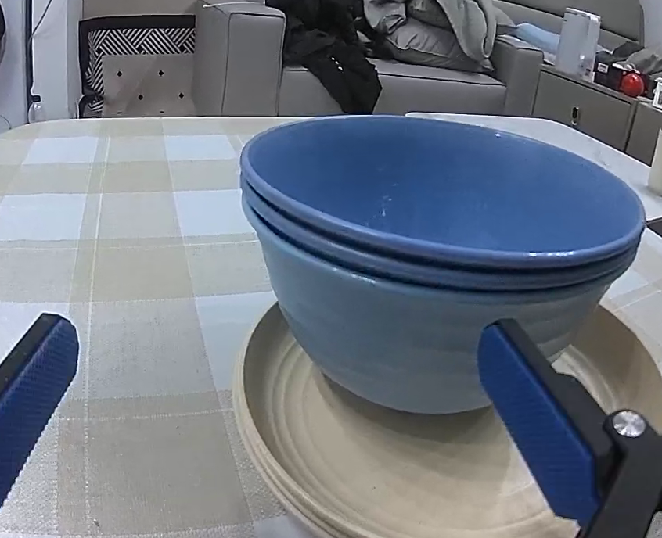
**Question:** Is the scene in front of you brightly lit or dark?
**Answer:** Brightly lit

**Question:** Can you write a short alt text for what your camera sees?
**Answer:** A stack of blue bowls sits on beige plates on a checked tablecloth, between two gripper fingers.

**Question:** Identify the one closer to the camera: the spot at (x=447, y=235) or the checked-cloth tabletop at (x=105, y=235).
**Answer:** spot at (x=447, y=235)

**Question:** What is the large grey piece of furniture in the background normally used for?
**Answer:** Sitting or lounging on

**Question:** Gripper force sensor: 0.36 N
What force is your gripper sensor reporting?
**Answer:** My gripper force sensor is reporting 0.36 N.

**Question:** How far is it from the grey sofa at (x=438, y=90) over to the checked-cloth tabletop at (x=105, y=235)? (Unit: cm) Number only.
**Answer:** 199.0

